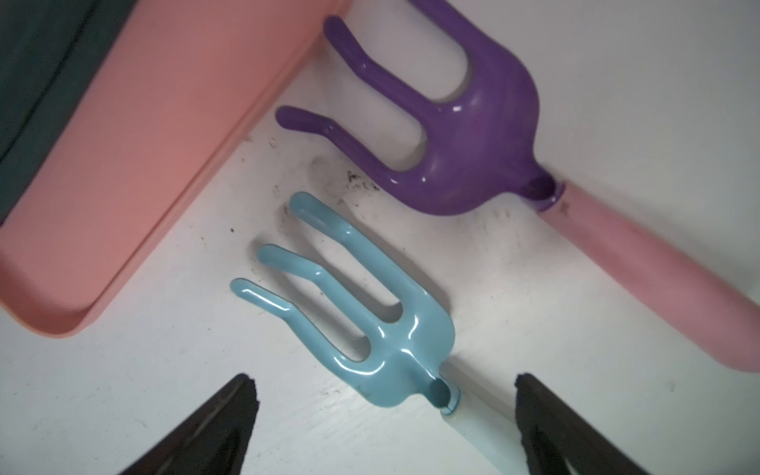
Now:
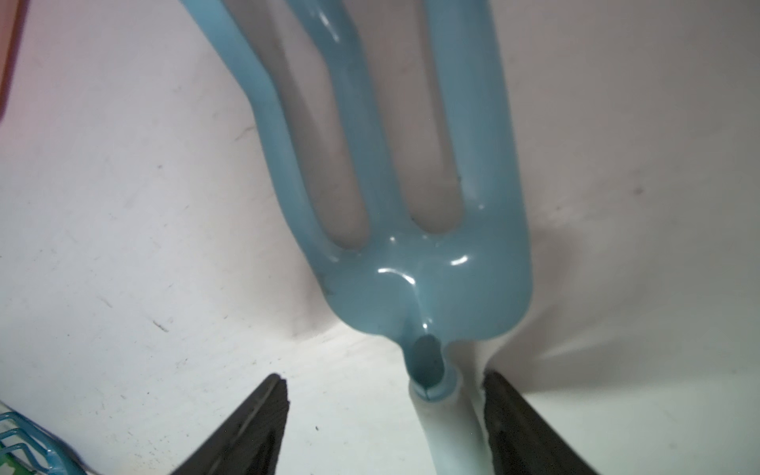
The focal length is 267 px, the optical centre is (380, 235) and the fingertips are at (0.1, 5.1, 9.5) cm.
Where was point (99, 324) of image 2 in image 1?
[130, 443]
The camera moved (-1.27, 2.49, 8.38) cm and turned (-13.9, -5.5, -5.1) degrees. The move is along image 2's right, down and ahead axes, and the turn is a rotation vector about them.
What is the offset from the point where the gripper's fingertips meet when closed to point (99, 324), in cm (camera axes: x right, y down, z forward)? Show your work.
In image 1: (130, 443)
Lens distortion: small
Corrected for the turn = (130, 443) rotated by (13.9, 5.5, 5.1) degrees = (189, 327)
Disparity in x = 189 - 99 = 90 px
Pixels from centre = 189 - 380 = -191 px
Depth = (focal length · move right - pixels from centre · move ahead) / disparity = (267 · (-1.27) - (-191) · 8.38) / 90 = (-339.09 - (-1600.58)) / 90 = 1261.49 / 90 = 14.0 cm
Right of the camera ≈ -14.8 cm
Down from the camera ≈ 4.4 cm
Offset = (right, down, depth) - fingertips = (-14.8, 4.4, 14.0) - (0.1, 5.1, 9.5) = (-14.9, -0.7, 4.5) cm
Is that point where the fingertips would close? no
